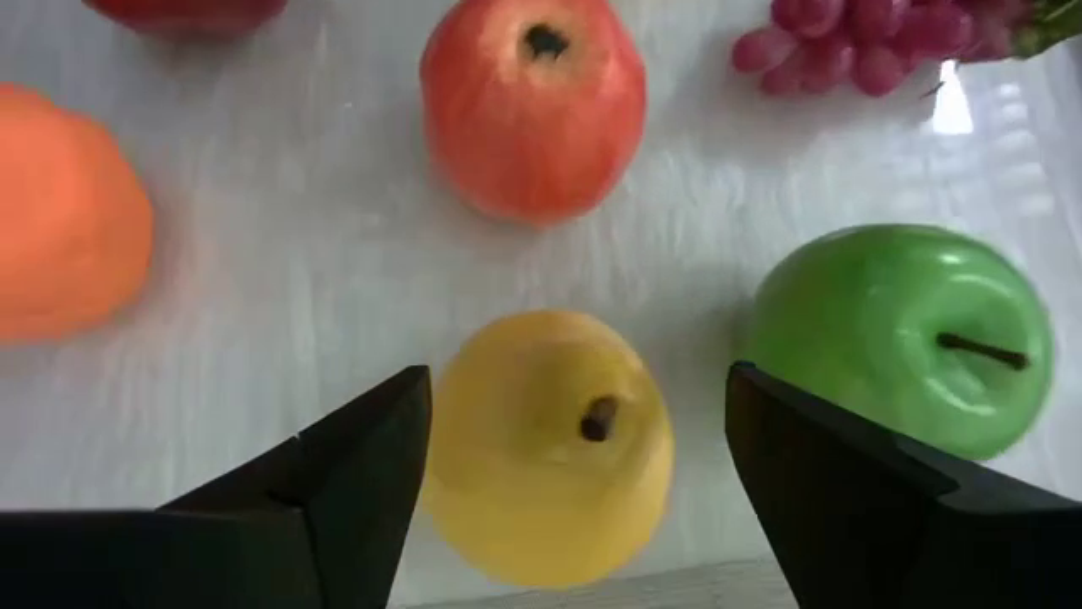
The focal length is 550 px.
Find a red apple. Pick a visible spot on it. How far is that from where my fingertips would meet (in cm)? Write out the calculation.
Where the fingertips would meet: at (591, 396), depth: about 10.9 cm
Red apple: at (531, 61), depth: about 14.0 cm
Ahead = object depth - fingertip depth = 14.0 - 10.9 = 3.1 cm
Right of the fingertips: about -1.2 cm
Down from the fingertips: about -8.0 cm
Total distance = sqrt(ahead^2 + right^2 + down^2) = sqrt(3.1^2 + (-1.2)^2 + (-8.0)^2) = 8.7 cm
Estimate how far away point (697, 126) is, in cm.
22.0
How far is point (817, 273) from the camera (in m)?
0.16
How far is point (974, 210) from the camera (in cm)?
23.5
